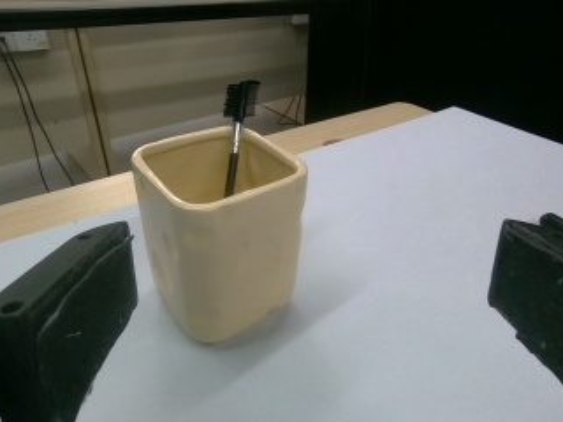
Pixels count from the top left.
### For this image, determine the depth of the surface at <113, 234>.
8 centimetres or so.

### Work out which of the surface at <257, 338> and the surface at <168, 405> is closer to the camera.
It's the surface at <168, 405>.

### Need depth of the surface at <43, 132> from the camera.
The surface at <43, 132> sits about 122 centimetres away.

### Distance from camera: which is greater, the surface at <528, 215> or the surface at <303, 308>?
The surface at <528, 215> is further away.

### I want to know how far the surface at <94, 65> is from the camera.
I'd say 125 centimetres.

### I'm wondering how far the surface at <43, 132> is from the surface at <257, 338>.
I'd say 128 centimetres.

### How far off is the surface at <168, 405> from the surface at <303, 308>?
Somewhere around 11 centimetres.

